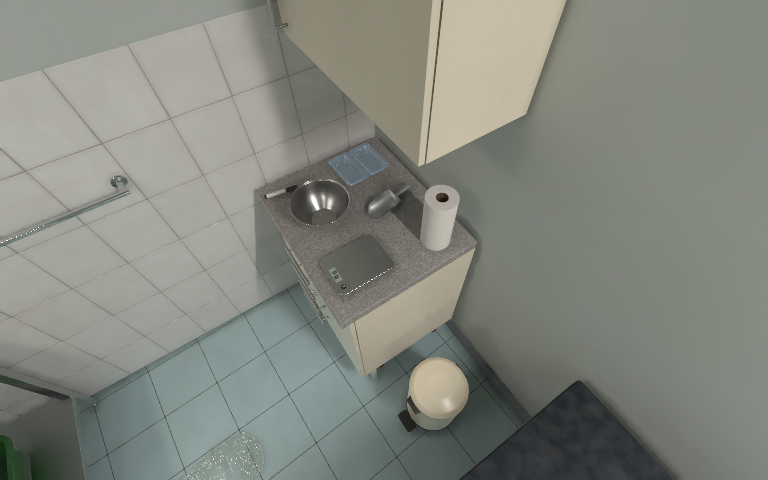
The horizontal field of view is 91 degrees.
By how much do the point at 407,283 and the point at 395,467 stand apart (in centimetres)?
100.0

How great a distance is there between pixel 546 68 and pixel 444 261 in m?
0.70

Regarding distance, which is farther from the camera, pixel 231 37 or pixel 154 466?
pixel 154 466

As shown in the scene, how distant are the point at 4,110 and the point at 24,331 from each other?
3.044ft

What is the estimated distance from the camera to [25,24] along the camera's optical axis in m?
0.86

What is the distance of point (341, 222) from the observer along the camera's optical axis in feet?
4.73

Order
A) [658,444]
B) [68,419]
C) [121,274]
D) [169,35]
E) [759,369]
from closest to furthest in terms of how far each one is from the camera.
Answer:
[759,369] < [169,35] < [658,444] < [121,274] < [68,419]

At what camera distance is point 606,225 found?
88.8cm

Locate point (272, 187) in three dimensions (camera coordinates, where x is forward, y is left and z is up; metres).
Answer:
(1.546, 0.458, 0.215)

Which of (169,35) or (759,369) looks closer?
(759,369)

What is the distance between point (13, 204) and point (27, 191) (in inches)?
2.29

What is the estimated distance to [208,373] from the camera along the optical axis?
1.98 meters

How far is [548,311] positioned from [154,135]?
1393 millimetres

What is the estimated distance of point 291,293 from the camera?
2.24 m

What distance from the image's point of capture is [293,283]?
2.26m

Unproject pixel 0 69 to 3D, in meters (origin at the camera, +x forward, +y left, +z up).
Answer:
(0.886, 0.902, 0.401)

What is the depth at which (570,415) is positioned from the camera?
116.0 cm

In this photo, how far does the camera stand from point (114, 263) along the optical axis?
144.4cm

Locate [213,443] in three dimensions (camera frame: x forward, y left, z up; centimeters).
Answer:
(179.6, 81.3, -97.0)

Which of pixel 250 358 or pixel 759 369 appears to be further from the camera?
pixel 250 358

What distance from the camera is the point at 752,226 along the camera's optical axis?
2.085 ft

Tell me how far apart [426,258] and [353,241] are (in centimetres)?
27.5

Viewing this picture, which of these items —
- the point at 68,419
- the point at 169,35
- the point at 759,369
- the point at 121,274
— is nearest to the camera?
the point at 759,369
